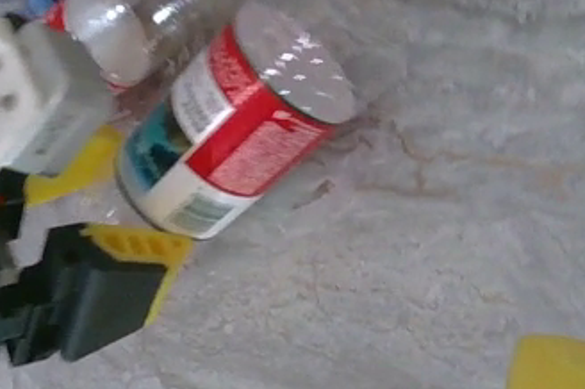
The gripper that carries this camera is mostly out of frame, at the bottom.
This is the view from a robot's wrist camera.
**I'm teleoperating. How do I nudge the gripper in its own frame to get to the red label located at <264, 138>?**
21 millimetres to the right / 53 millimetres down / 171 millimetres forward

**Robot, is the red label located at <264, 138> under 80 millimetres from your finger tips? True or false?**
False

